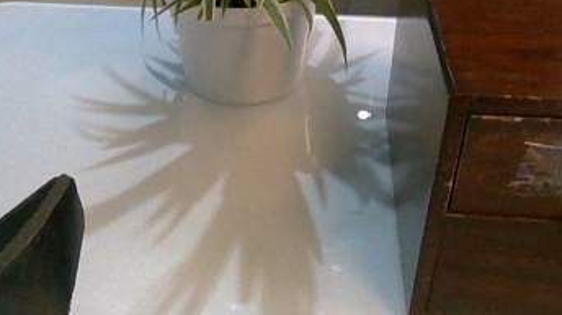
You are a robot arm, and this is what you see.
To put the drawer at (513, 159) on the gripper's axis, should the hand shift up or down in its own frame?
Move down.
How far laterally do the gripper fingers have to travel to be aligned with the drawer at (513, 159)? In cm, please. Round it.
Should be 13 cm right.
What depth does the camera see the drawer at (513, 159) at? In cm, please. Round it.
That's 39 cm.
